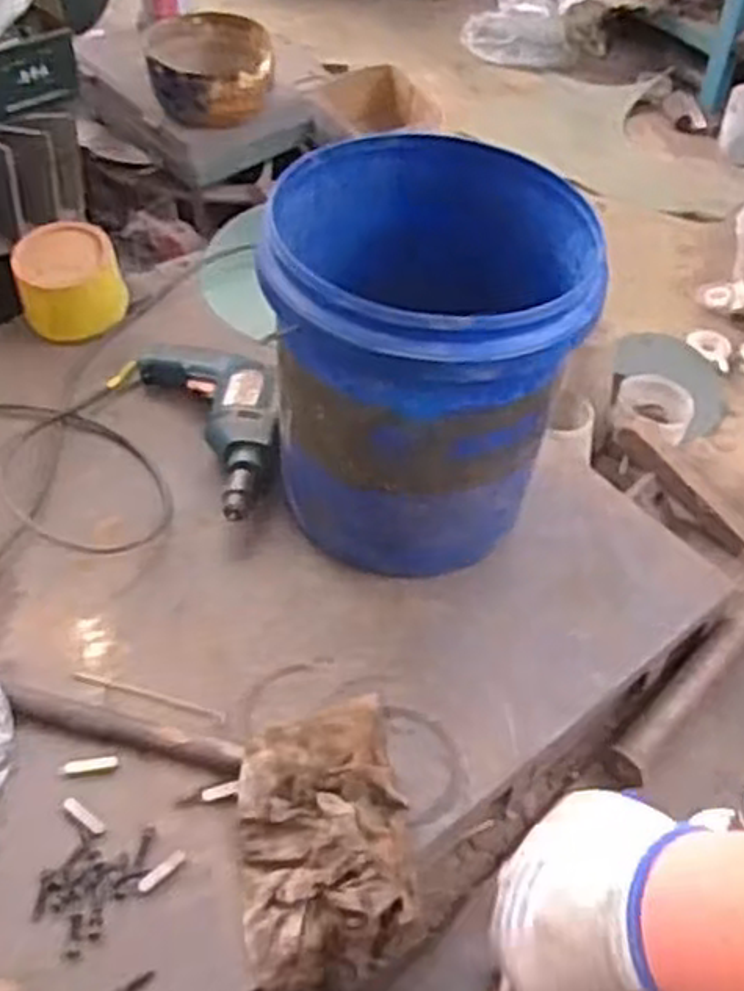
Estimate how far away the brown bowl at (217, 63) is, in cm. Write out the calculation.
Edges: (145, 66), (274, 66)
True size ≈ 17.4 cm
Size in pixels = 274 - 145 = 129 px
Focal length ≈ 1050 px
Distance = focal length · true size / size in pixels = 1050 · 17.4 / 129 = 141.6 cm
